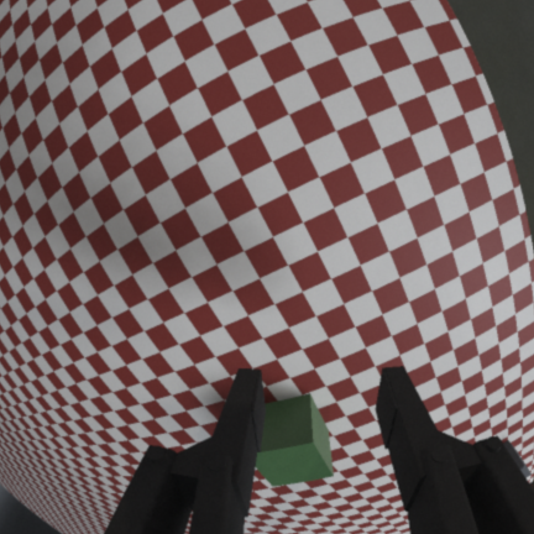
[request] In the gripper's frame, where vertically is the surface at (69, 407) compared with the gripper's line of pointing (mm)? Number only. Count down as positive.
[reply] 95
[request] The distance from the gripper fingertips to the cube at pixel (294, 443) is what (mm)? Number only.
[reply] 61
[request] In the photo, does the surface at (10, 283) appear to the left of the hand?
[reply] yes
[request] Please report the up or down distance, in the wrist camera image, between the gripper's pointing line and the surface at (10, 283). I need it in mm. Number only. Count down as positive.
[reply] -11
[request] sideways move needed to align with the surface at (69, 407) (mm)? Number only. Positive means left.
[reply] 193
[request] In the image from the wrist camera, what shift lines the gripper up on the surface at (381, 174) (mm)? Number only. Use signs: + is left and down.
[reply] -29, -68
